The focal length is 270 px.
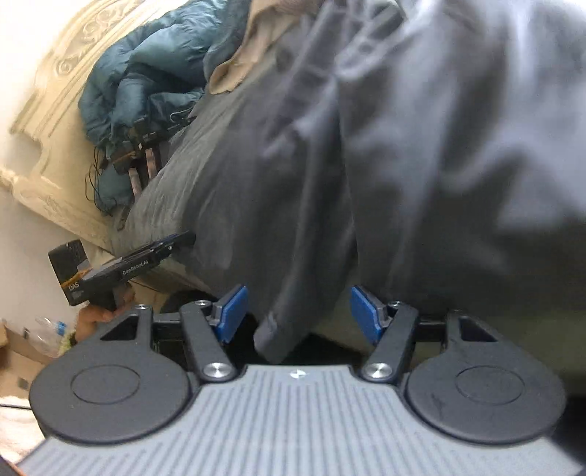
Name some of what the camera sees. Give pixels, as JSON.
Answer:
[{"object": "navy garment", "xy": [278, 330]}]

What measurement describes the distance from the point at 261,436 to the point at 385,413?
25 millimetres

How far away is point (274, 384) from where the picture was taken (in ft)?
0.18

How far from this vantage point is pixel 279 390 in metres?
0.05

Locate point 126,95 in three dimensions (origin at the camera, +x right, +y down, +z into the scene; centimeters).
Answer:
(-56.4, -44.3, 69.0)

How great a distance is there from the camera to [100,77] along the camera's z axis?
0.74 metres

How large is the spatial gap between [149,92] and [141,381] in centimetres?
95.0

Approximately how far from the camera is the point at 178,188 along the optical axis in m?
0.44

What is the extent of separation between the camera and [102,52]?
2.829ft

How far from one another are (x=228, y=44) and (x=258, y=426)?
0.73 metres

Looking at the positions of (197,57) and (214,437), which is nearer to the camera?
(214,437)

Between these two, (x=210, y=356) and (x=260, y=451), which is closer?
(x=260, y=451)

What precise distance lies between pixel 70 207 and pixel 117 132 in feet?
1.42

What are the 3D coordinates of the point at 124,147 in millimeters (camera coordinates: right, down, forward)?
(-491, -234, 640)

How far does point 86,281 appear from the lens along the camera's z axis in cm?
25.3

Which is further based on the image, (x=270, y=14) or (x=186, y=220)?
(x=270, y=14)

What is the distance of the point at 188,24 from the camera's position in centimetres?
70.0

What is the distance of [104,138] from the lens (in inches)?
30.72
